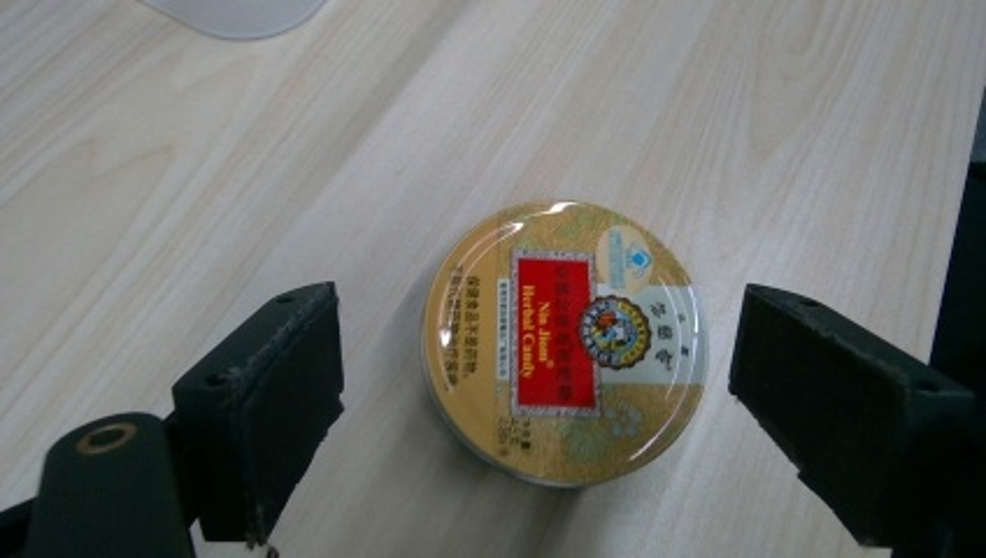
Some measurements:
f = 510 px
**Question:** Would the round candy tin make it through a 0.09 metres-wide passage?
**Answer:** Yes.

